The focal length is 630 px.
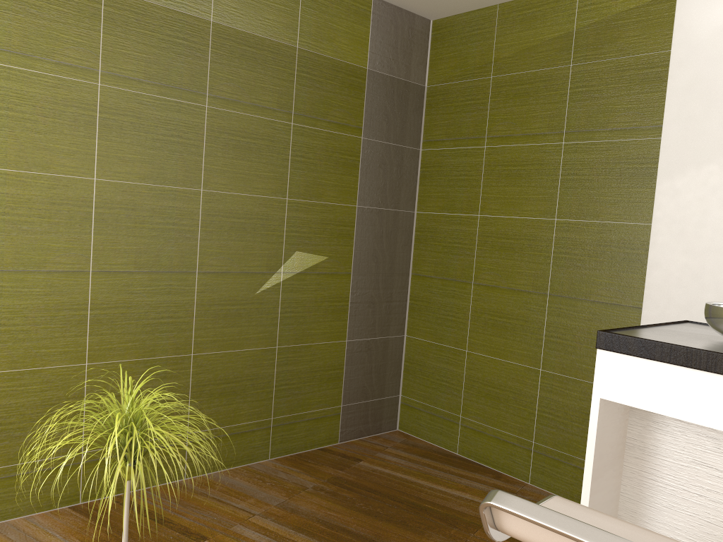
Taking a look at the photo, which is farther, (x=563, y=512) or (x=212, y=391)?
(x=212, y=391)

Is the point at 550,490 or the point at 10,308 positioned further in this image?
the point at 550,490

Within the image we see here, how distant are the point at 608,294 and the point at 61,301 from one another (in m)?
2.62

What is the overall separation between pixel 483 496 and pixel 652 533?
2.00 m

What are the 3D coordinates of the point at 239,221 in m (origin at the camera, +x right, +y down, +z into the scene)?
(-0.64, -0.26, 3.30)

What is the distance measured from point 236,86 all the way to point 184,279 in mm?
1022

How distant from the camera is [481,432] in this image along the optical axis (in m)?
3.79

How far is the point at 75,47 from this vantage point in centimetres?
268

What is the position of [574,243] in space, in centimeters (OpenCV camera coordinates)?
(114, -15, 334)

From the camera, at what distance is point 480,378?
149 inches

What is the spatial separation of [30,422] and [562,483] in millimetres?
2654

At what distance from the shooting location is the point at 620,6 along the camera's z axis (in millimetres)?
3168

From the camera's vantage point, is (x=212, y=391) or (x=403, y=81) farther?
(x=403, y=81)

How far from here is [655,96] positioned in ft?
9.95

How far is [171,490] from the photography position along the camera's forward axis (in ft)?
10.2

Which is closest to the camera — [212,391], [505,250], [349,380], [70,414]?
[70,414]

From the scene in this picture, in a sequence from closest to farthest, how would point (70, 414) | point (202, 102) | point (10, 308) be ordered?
1. point (10, 308)
2. point (70, 414)
3. point (202, 102)

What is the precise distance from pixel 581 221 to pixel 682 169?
55 centimetres

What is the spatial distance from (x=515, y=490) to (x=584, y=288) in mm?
1171

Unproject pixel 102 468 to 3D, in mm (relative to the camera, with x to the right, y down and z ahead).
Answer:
(-1222, 929, 2948)

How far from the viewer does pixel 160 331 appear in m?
3.07

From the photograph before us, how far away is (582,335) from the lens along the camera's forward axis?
10.9 feet

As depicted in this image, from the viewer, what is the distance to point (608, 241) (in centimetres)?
320
